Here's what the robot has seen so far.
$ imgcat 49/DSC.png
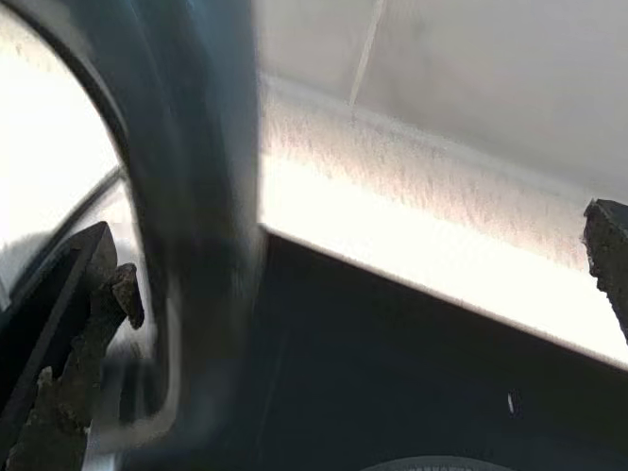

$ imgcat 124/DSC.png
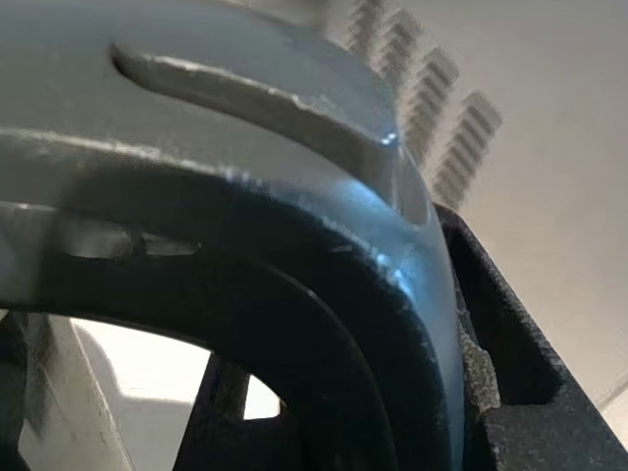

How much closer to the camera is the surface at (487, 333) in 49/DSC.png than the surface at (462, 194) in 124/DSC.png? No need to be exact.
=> 0.06 metres
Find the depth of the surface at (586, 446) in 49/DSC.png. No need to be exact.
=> 0.25 metres
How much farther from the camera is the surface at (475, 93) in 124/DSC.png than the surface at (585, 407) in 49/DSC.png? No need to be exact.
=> 0.05 metres
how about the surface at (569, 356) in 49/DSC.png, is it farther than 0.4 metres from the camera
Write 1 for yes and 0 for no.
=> 0
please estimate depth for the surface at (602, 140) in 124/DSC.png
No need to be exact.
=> 0.24 metres
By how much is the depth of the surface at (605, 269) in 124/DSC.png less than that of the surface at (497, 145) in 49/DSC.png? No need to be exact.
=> 0.05 metres
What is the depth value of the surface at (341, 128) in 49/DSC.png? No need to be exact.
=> 0.31 metres
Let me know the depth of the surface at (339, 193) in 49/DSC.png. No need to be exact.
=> 0.30 metres
